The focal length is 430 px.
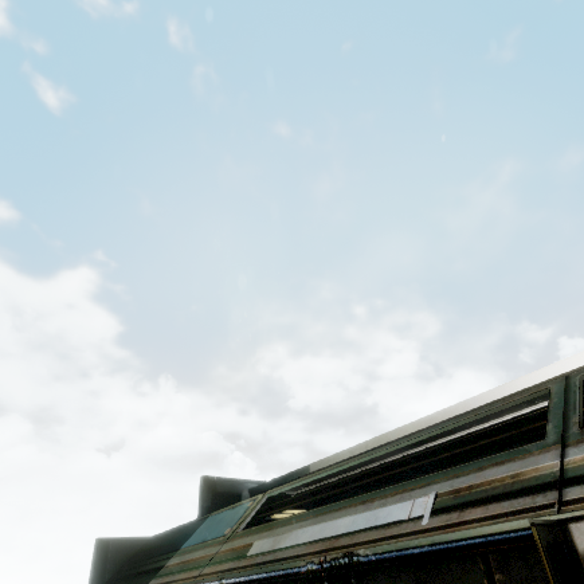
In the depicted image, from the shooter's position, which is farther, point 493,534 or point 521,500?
point 521,500

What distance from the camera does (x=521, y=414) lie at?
3315 mm

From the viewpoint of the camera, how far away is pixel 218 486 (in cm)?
834

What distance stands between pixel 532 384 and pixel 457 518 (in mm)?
3213

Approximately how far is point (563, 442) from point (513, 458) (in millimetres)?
286

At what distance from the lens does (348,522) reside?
118 inches

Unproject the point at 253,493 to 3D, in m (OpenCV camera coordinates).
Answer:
(-0.78, 4.17, 8.49)

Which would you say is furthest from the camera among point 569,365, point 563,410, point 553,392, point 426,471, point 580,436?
point 426,471

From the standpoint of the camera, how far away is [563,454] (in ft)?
7.03

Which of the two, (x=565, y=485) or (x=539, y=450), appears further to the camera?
(x=539, y=450)

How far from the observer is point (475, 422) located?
4.58 m

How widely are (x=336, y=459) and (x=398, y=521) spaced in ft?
14.9

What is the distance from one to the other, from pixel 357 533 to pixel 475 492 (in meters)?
0.90

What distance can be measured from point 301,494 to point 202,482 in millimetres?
3785

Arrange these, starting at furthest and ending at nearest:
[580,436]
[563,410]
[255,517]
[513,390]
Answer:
[255,517] > [513,390] > [563,410] > [580,436]

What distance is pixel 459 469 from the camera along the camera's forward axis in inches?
105

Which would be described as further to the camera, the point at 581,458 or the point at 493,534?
the point at 581,458

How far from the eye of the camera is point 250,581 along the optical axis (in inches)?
114

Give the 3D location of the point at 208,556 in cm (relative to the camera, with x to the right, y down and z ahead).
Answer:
(-88, 283, 436)

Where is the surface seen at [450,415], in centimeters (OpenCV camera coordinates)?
(212, 167, 554)

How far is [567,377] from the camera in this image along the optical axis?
110 inches

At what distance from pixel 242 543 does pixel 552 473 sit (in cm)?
310

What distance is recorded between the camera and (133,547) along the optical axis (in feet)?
22.7
